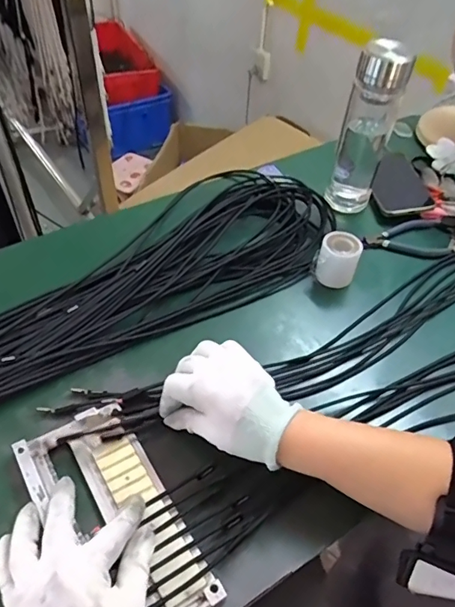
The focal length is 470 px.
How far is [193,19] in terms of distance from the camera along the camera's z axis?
1.80 metres

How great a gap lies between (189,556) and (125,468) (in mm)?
95

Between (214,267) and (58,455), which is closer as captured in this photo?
(58,455)

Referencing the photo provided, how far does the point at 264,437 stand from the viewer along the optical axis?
37.6cm

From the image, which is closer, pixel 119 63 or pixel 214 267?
pixel 214 267

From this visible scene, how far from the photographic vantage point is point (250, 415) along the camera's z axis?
38.0cm

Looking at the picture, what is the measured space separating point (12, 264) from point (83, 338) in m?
0.22

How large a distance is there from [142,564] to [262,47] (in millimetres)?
1581

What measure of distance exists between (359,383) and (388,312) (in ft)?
0.36

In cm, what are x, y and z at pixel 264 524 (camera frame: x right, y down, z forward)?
(3.2, 18.9, 38.9)

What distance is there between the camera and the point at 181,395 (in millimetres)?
403

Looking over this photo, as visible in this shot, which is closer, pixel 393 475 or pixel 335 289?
pixel 393 475

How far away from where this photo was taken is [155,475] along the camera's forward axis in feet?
1.35

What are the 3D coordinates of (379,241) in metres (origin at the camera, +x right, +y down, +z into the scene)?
(0.206, -0.082, 0.646)

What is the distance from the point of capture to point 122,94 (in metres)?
2.00

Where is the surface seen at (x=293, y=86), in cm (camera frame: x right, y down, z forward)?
(20.2, -66.3, 150.5)

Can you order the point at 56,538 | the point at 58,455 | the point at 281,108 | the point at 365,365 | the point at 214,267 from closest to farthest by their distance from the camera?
1. the point at 56,538
2. the point at 58,455
3. the point at 365,365
4. the point at 214,267
5. the point at 281,108

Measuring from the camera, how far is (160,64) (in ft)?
6.79

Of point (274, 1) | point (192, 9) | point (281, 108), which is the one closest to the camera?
point (274, 1)

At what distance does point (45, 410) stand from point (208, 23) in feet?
5.56

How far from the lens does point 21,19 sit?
1.00 m

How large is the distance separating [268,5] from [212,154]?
17.43 inches

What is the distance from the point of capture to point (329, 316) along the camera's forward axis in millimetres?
560
